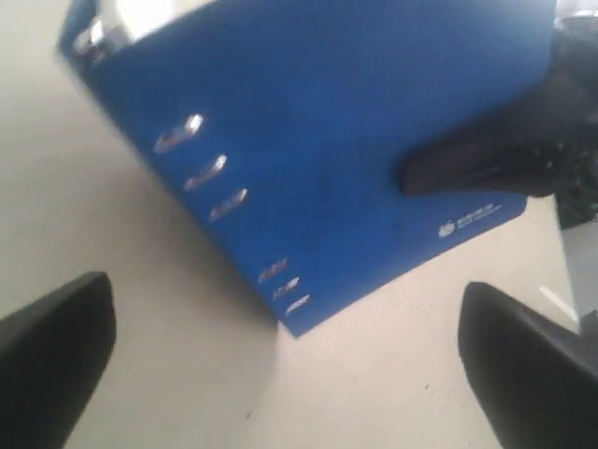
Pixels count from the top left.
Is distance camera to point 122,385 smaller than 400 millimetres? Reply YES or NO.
YES
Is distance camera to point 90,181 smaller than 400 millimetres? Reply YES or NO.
YES
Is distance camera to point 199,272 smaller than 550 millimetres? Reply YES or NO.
YES
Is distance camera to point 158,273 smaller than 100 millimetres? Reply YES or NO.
NO
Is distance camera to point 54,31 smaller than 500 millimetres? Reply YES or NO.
YES
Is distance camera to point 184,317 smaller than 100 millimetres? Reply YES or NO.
NO
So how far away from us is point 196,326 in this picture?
249 millimetres
